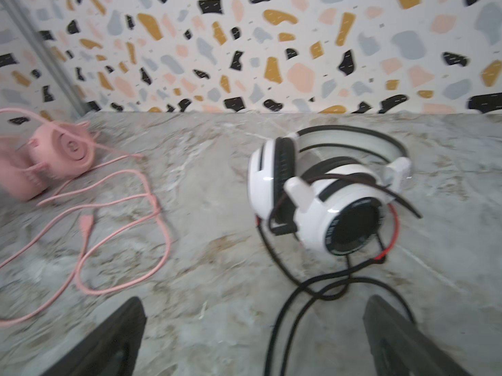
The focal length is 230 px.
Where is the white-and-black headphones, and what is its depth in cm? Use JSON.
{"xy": [329, 206], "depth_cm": 20.3}
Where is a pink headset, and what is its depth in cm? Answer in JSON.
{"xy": [56, 155], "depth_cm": 40.7}
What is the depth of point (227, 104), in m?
0.587
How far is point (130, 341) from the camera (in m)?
0.084
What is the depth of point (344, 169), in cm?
21.2
